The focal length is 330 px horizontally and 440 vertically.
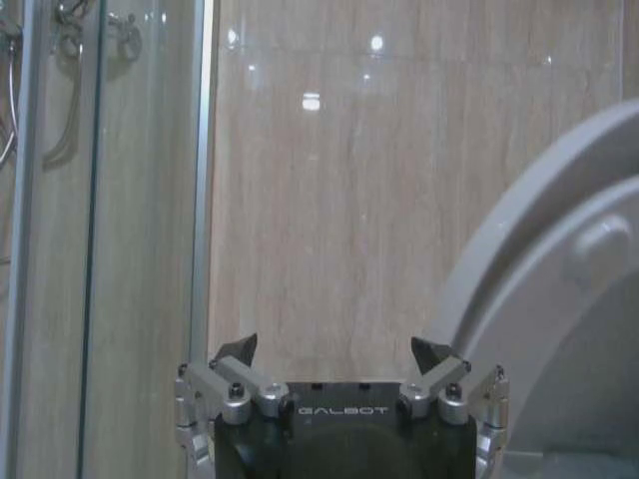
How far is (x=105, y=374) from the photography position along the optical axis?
469 millimetres

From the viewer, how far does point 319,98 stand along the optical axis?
0.831 meters

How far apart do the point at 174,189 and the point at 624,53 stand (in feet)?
3.796

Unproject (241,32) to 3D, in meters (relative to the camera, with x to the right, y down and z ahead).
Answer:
(-0.201, -0.405, 0.830)

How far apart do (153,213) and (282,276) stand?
30.9 cm

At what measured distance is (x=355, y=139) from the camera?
2.720 ft

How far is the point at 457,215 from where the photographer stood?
824 millimetres

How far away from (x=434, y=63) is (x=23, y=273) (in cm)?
87.6

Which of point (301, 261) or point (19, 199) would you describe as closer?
point (19, 199)

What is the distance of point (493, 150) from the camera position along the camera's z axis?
2.751 ft

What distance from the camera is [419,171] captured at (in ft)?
2.724

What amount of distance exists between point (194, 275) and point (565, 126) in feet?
3.251

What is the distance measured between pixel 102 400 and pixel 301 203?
501 millimetres

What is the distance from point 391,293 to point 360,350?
0.425 ft

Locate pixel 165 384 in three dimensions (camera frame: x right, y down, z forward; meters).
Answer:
(-0.323, 0.224, 0.677)

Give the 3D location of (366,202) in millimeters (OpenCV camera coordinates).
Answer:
(119, -77, 816)

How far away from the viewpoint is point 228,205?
80.7cm

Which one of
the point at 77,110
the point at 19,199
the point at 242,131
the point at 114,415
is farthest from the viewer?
the point at 242,131

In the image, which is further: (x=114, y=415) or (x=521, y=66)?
(x=521, y=66)

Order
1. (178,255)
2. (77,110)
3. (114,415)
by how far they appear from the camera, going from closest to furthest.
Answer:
1. (77,110)
2. (114,415)
3. (178,255)

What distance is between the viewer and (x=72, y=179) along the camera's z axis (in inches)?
15.27

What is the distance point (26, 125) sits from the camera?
0.354m

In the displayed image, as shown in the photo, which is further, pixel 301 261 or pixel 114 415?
pixel 301 261
